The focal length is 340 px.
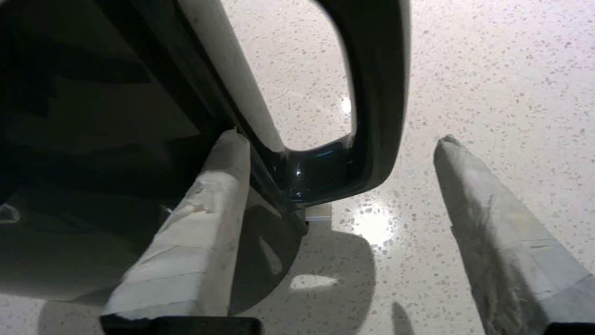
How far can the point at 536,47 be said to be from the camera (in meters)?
0.279

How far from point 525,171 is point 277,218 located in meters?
0.184

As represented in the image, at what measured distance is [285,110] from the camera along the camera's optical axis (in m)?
0.296

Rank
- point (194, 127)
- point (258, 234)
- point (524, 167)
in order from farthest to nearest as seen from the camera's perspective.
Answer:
point (524, 167), point (258, 234), point (194, 127)

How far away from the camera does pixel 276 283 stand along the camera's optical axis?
0.220m

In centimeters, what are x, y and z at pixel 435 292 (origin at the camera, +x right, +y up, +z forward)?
(8.7, -7.9, 21.0)

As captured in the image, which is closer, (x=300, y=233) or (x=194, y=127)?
(x=194, y=127)

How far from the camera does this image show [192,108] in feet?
0.307

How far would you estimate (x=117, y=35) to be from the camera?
0.071 m

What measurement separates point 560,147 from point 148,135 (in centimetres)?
27.2

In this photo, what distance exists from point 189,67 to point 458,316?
0.675ft

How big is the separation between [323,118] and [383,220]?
0.325ft

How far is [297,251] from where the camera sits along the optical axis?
23.4cm

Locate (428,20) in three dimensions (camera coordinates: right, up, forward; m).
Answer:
(0.122, 0.137, 0.314)

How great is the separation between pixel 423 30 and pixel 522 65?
90 millimetres

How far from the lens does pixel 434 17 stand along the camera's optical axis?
315 millimetres

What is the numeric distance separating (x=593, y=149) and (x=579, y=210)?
0.051 metres

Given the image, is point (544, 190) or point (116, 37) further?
point (544, 190)

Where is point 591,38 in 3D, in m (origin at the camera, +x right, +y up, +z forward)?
(0.246, 0.108, 0.273)

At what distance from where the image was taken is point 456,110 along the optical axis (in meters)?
0.266

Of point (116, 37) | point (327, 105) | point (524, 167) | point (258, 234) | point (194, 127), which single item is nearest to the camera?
point (116, 37)

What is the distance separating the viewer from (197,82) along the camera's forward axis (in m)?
0.090

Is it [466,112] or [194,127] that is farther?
[466,112]
